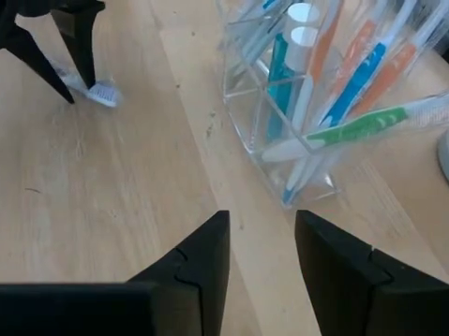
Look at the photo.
How far in front of the end effector tip, along its axis, is the green toothbrush? Report lengths in inches.

About 1.8 in.

How much higher or lower than the tool line is the green toothbrush, as seen by the wrist camera? Report lengths in inches.

Up: 1.3 in.

What's the horizontal offset of the green toothbrush from the tool tip in this view? Report lengths in inches.

Right: 3.3 in.

